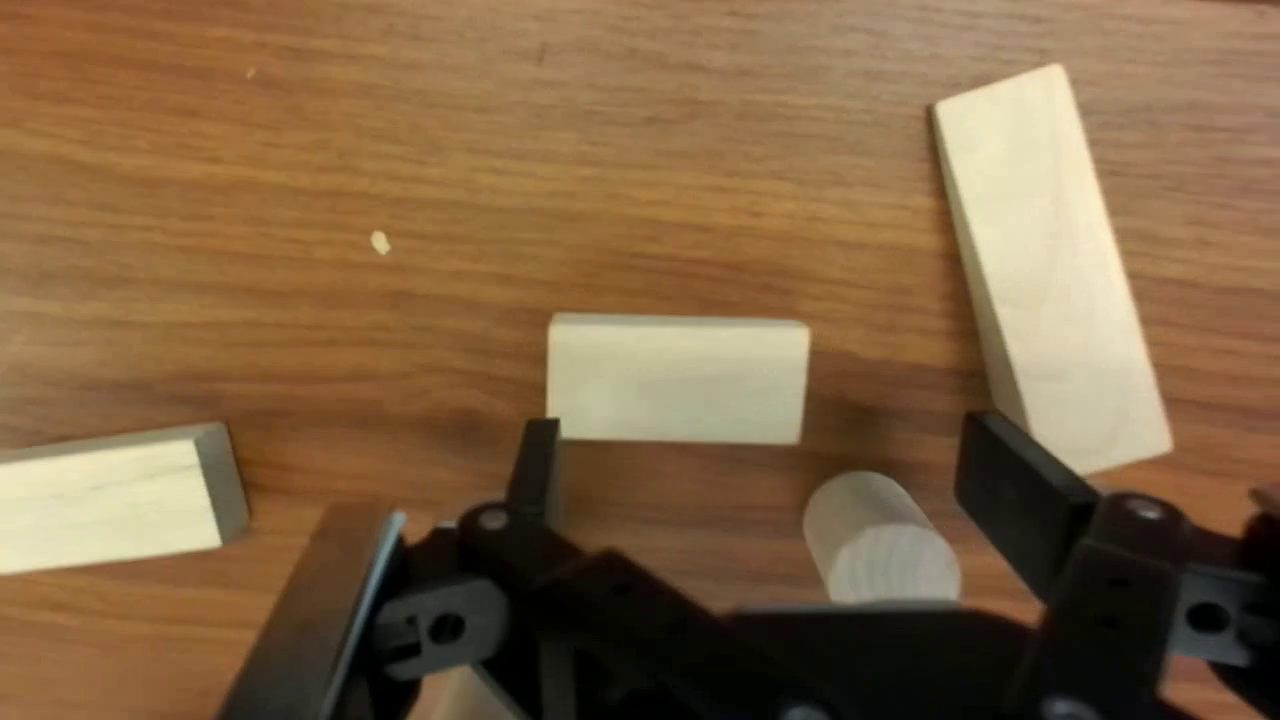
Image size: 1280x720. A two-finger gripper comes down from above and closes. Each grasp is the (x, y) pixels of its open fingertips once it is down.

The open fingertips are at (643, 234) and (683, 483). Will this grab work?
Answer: Yes

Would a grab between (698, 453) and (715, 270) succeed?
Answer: Yes

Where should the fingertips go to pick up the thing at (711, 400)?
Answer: [[673, 460], [679, 267]]

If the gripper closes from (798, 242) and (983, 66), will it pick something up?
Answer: No

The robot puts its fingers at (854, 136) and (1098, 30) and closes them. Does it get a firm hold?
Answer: No

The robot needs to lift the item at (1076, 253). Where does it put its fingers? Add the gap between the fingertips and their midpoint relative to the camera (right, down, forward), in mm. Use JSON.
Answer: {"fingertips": [[921, 309], [1142, 237]], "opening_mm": 52, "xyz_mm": [91, -21, 172]}

